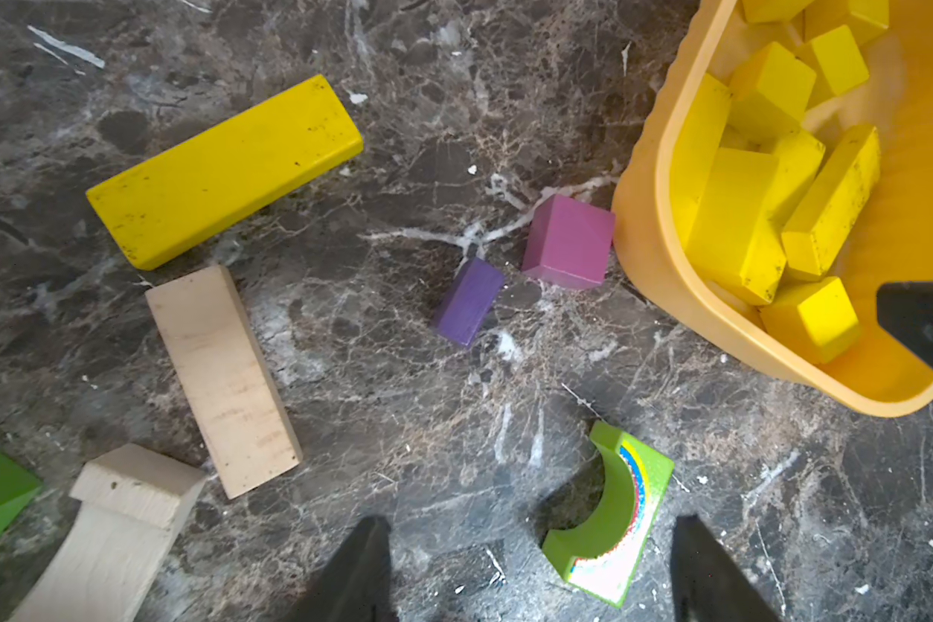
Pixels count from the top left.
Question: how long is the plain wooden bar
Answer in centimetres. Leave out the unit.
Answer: 7.5

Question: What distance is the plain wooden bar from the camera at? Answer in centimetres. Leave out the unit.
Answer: 17.8

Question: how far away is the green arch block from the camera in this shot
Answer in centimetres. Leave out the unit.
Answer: 21.7

